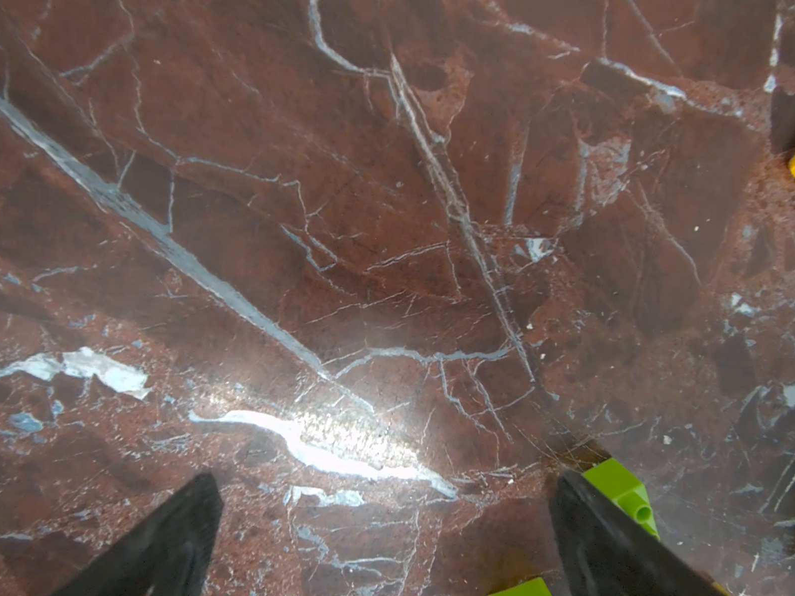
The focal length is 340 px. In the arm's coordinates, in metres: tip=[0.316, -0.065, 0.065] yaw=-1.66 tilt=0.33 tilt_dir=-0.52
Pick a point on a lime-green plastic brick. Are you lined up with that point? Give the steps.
Lime-green plastic brick: at (620, 488)
Going straight down, the gripper lands at: (369, 398)
Gap right in the picture ~ 0.116 m
Gap up in the picture ~ -0.043 m
Picture right, in the arm's axes = (cos(yaw), sin(yaw)) = (cos(-1.66), sin(-1.66)) = (-0.089, -0.996)
Picture up, in the arm's axes = (-sin(yaw), cos(yaw)) = (0.996, -0.089)
Move = gap right * picture right + gap up * picture up = 0.116 * (-0.089, -0.996) + (-0.043) * (0.996, -0.089) = (-0.053, -0.112) m
Target = tip + move = (0.316, -0.065) + (-0.053, -0.112) = (0.263, -0.177) m
Length of the move = sqrt((-0.053)**2 + (-0.112)**2) = 0.124 m
Lined up (within 0.02 m)? 0.124 >= 0.02, so no
